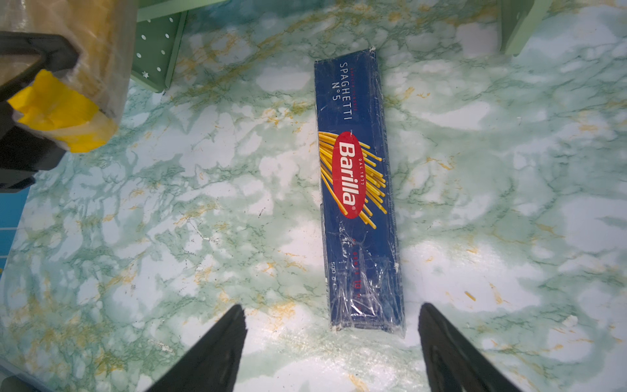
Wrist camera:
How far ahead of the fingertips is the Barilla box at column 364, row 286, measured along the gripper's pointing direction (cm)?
about 7.2 cm
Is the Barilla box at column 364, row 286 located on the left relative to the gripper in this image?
no
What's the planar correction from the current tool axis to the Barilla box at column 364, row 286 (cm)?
right 3.1 cm and down 6.8 cm
